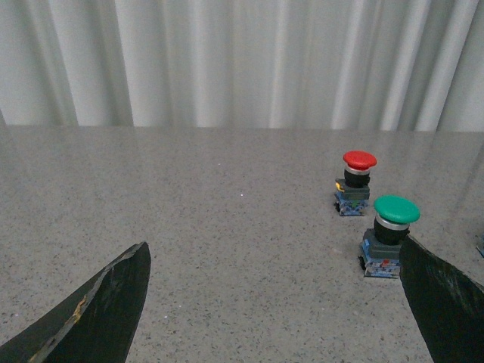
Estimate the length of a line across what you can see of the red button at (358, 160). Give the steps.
Physical size ≈ 3.7 cm
Endpoints: (344, 160), (376, 160)
Apparent size = 376 - 344 = 32 px
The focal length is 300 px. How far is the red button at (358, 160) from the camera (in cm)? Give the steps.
Distance from the camera = focal length · physical size / apparent size = 300 · 3.7 / 32 = 34.7 cm
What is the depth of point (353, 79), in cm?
62.6
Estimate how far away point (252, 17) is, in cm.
59.1
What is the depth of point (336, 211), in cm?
39.5
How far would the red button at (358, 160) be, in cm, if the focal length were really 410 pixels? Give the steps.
Distance from the camera = focal length · physical size / apparent size = 410 · 3.7 / 32 = 47.4 cm
